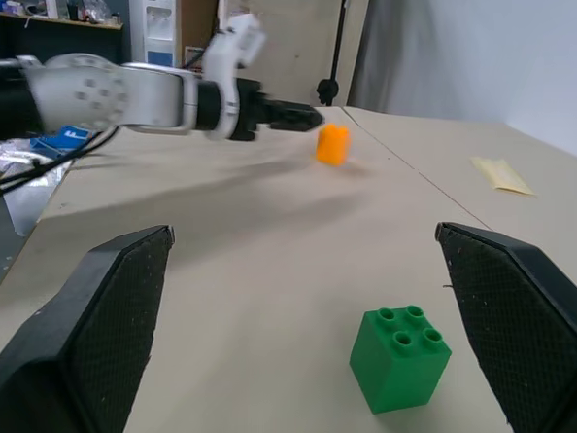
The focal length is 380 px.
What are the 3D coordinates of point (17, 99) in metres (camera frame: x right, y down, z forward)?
(-0.184, -0.079, 0.258)

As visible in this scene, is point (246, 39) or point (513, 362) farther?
point (246, 39)

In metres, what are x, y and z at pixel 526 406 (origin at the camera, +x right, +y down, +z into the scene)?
(0.043, 0.034, 0.068)

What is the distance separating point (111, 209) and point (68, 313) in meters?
0.263

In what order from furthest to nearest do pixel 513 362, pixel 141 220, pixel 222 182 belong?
1. pixel 222 182
2. pixel 141 220
3. pixel 513 362

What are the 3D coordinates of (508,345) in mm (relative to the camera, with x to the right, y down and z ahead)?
(42, 25, 73)

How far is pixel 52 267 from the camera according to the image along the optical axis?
23.8cm

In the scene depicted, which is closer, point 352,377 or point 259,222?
point 352,377

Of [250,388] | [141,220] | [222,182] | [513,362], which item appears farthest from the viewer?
[222,182]

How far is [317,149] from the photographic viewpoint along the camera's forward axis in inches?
18.11

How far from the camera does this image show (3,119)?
25.7cm

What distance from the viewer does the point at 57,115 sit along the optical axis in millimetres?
274

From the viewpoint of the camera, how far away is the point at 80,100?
0.277 meters

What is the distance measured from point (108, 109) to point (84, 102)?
0.055ft

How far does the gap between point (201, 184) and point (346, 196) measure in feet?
0.471

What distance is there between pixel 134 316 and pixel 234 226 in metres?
0.233

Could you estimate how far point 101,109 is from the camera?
28.7 centimetres

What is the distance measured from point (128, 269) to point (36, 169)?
335mm

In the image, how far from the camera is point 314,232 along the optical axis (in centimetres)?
31.9

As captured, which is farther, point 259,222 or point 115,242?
point 259,222

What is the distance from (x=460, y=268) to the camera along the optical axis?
91 millimetres

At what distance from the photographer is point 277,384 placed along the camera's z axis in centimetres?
19.2

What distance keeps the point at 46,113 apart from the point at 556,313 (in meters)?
0.312
